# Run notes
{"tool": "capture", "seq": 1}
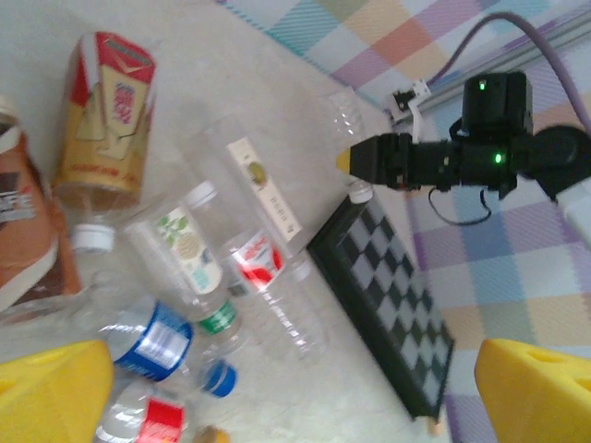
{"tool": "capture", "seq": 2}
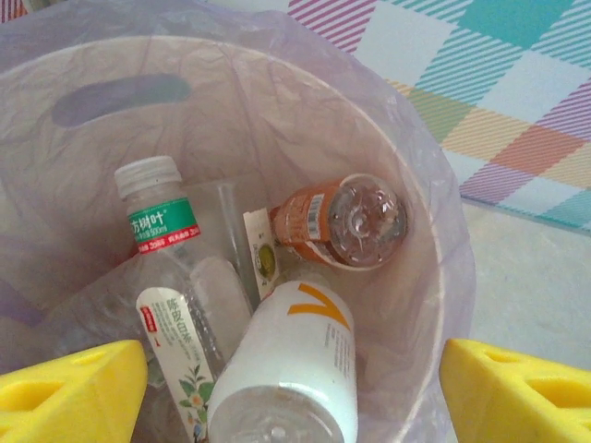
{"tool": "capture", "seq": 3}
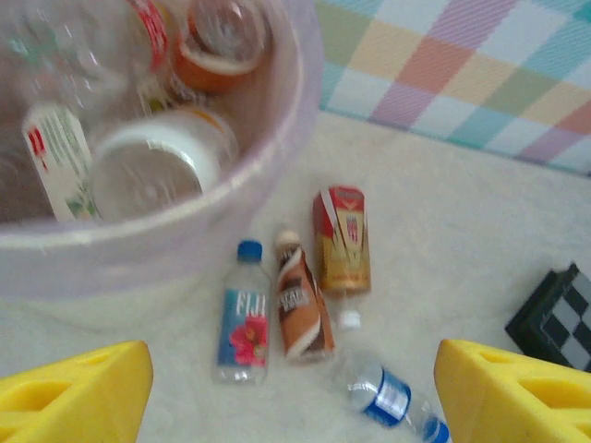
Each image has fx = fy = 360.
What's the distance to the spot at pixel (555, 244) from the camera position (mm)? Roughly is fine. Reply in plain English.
Estimated at 669 mm.
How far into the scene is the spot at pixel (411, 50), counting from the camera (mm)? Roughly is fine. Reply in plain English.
552 mm from the camera.
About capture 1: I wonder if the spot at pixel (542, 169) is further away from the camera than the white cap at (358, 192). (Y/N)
N
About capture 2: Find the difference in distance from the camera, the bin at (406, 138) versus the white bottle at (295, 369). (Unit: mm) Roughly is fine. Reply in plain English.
Roughly 66 mm farther from the camera.
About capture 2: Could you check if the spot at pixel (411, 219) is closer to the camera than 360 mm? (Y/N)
Y
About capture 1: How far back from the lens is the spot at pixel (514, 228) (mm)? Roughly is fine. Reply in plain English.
Estimated at 714 mm.
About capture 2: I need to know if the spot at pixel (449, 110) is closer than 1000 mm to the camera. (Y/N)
Y
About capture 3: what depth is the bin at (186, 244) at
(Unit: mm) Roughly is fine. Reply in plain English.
185 mm.
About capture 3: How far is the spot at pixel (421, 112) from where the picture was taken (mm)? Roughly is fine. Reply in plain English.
Looks like 664 mm.
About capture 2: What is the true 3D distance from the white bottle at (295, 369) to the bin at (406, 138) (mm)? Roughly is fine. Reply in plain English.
About 144 mm apart.
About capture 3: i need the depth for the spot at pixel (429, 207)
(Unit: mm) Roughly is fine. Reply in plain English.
I'd estimate 612 mm.
